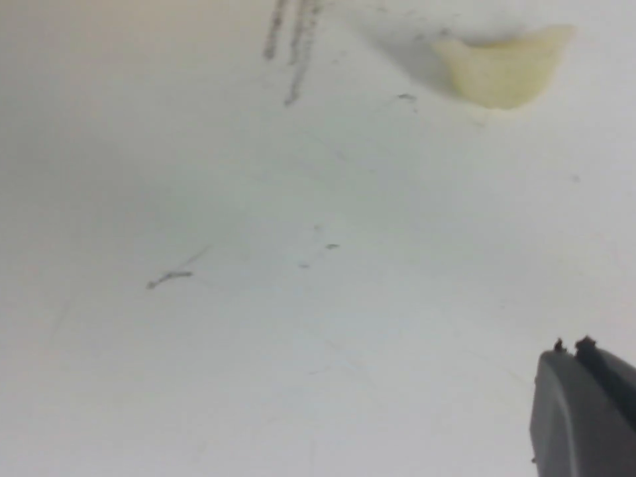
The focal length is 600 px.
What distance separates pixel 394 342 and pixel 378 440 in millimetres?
36

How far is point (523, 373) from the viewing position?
0.220 m

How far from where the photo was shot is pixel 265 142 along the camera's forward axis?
252 millimetres

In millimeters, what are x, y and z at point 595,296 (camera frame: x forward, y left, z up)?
(225, -105, -22)

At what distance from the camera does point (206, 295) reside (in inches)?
9.38

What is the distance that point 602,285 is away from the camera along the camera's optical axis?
8.90 inches

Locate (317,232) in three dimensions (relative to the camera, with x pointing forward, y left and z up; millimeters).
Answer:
(241, 0, 2)

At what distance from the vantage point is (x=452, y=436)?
217 millimetres

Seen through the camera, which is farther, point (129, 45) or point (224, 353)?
point (129, 45)

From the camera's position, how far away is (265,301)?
235 mm

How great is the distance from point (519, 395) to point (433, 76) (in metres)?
0.133

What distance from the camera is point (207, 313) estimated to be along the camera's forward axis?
23.6 centimetres

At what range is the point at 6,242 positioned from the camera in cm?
25.1

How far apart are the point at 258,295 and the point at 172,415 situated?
55 millimetres

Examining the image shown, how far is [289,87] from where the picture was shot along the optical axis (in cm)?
25.8

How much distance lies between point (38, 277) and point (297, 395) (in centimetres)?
11.5

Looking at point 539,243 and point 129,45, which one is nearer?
point 539,243

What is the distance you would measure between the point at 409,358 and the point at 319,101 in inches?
4.44

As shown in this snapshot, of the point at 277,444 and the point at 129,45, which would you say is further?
the point at 129,45

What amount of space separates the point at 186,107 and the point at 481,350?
0.157 meters

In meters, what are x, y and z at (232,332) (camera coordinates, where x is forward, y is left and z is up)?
(0.234, 0.033, -0.037)
